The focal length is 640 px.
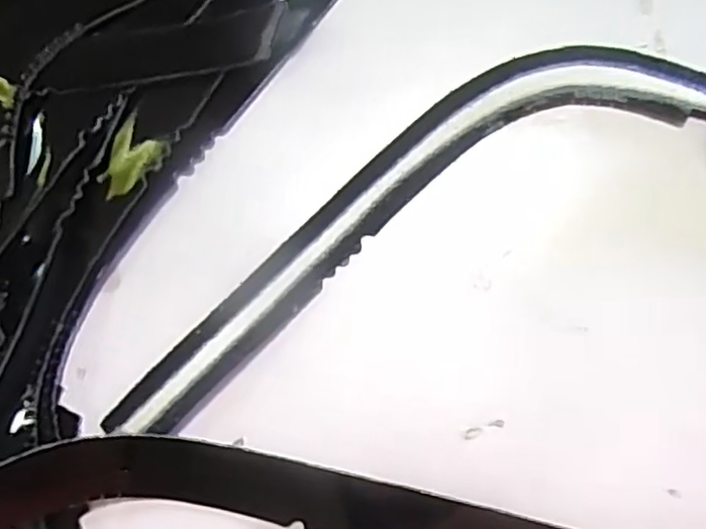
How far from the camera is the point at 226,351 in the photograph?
0.187 meters

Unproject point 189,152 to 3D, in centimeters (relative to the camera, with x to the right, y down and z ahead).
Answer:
(-5.1, -3.5, 20.3)

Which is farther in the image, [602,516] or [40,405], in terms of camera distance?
[40,405]

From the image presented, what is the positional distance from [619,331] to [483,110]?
0.077 meters

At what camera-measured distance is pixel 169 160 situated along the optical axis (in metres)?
0.203

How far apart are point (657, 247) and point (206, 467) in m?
0.144

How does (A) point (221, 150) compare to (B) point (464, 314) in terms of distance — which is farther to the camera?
(A) point (221, 150)

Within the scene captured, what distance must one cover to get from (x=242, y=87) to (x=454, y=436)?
0.125 meters

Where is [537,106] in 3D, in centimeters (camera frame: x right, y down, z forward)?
(5.6, -4.8, 19.2)

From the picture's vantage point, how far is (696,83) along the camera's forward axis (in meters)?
0.185

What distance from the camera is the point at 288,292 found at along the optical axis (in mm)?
190

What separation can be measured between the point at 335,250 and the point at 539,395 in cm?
7.3

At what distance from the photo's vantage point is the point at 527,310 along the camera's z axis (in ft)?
0.596

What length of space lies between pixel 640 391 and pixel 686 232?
48 millimetres

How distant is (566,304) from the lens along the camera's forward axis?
0.180 m

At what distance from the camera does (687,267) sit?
6.98 inches

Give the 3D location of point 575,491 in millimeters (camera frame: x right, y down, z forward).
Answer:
(61, 62, 170)

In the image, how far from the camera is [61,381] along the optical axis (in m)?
0.195

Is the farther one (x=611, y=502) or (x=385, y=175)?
(x=385, y=175)

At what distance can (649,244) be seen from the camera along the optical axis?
0.180 meters
